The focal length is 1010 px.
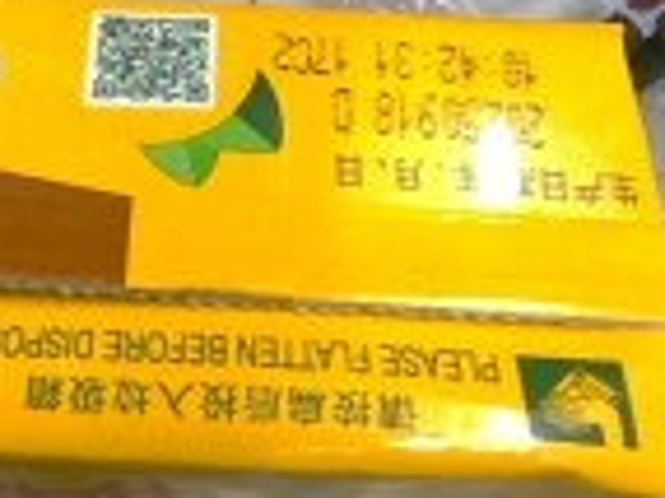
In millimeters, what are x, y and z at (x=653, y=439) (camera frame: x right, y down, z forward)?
(22, 14, 78)

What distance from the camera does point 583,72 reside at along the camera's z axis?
92 millimetres

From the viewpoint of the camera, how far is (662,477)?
7.8cm

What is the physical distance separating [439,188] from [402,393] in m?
0.018

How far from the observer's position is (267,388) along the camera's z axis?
73 millimetres

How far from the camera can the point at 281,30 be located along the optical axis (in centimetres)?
8.8

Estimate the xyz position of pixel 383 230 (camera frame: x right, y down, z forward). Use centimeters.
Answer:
(0.4, -0.1, 8.1)

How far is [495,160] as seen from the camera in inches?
3.39

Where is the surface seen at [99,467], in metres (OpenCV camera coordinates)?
(-0.016, 0.016, 0.070)

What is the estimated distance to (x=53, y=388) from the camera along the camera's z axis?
70 mm

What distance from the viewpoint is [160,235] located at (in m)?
0.077

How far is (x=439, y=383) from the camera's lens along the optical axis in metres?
0.076

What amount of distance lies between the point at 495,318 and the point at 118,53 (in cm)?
3.7

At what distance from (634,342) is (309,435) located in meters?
0.026

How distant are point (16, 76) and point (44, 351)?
0.025m

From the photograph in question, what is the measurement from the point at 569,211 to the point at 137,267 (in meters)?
0.034

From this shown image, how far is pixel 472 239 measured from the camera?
0.271 ft
